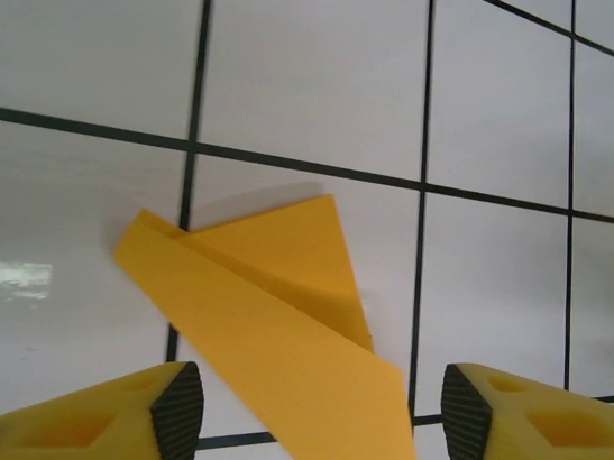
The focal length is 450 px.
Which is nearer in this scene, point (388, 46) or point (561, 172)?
point (388, 46)

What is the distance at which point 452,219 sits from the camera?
0.656 feet

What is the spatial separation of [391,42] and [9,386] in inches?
7.32

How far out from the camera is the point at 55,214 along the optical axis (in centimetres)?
13.5

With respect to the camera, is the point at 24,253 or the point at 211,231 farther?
the point at 211,231

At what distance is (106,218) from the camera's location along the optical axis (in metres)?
0.14

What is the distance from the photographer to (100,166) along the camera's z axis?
0.14 metres

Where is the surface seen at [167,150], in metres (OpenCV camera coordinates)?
(-0.047, -0.027, 0.150)

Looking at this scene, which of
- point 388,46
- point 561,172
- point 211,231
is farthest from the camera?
point 561,172

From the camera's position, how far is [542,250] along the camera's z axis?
0.22 meters

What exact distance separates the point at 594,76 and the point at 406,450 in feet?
0.75

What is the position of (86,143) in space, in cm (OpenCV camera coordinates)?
(-6.9, -2.7, 13.9)

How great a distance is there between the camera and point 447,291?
197 mm

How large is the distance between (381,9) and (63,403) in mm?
183

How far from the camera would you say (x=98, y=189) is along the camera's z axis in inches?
5.53

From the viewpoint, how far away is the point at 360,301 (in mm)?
178

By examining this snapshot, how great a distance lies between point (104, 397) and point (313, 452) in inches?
4.40

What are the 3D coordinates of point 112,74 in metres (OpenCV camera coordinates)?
(-0.063, -0.050, 0.143)

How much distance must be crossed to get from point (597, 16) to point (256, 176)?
23.4 cm

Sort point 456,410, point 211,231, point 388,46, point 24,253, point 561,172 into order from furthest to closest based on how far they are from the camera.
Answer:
point 561,172
point 388,46
point 211,231
point 24,253
point 456,410

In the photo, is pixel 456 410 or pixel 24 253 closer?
pixel 456 410

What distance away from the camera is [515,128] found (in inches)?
8.63

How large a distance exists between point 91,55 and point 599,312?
0.27 meters
